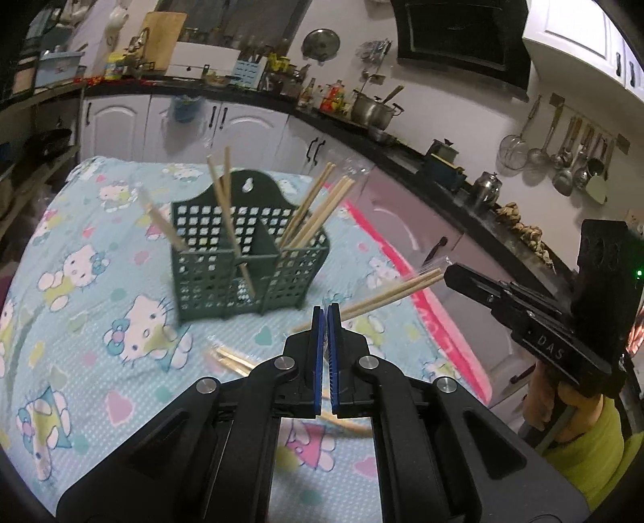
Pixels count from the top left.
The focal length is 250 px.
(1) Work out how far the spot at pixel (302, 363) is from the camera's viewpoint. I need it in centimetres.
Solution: 7.8
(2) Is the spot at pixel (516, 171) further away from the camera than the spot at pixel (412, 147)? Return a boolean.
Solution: False
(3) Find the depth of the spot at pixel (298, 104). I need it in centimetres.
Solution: 158.4
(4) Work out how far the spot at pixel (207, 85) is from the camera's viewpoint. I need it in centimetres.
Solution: 113.7
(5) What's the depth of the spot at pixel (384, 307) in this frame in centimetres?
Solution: 41.0
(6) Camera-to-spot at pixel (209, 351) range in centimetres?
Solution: 23.8
